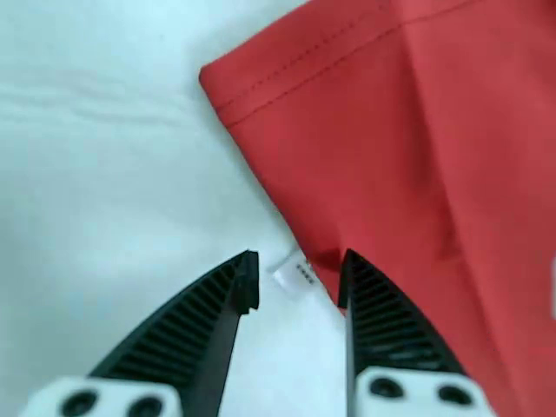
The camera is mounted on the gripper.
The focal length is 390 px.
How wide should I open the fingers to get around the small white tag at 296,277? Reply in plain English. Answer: Around 1.4 cm across.
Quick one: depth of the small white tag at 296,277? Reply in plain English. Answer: Maybe 14.1 cm.
